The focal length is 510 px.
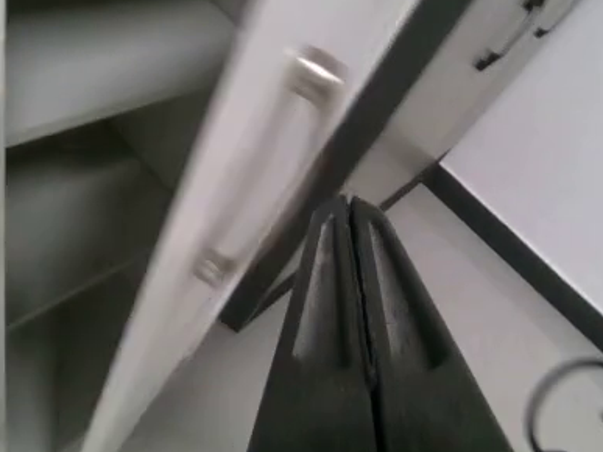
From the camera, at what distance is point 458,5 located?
19.20 inches

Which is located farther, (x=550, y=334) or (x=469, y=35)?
(x=550, y=334)

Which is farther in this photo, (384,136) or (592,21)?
(592,21)

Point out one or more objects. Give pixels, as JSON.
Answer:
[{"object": "door handle", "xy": [262, 167]}]

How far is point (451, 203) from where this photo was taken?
4.723 ft

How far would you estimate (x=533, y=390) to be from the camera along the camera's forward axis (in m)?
1.230

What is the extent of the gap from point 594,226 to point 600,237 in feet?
0.112

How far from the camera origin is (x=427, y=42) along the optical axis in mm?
519

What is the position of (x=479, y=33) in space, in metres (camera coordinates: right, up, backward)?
(0.210, 0.229, -0.608)

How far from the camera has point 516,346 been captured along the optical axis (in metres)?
1.280

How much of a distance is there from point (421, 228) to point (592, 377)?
616mm

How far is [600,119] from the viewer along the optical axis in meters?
1.156

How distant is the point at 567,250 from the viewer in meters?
1.335

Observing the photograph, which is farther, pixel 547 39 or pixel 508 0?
pixel 547 39

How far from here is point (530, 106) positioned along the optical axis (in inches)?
48.13

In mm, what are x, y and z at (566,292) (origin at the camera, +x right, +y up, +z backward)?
(721, -181, -1382)

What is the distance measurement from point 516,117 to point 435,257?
0.401 metres

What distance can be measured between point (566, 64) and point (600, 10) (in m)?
0.124
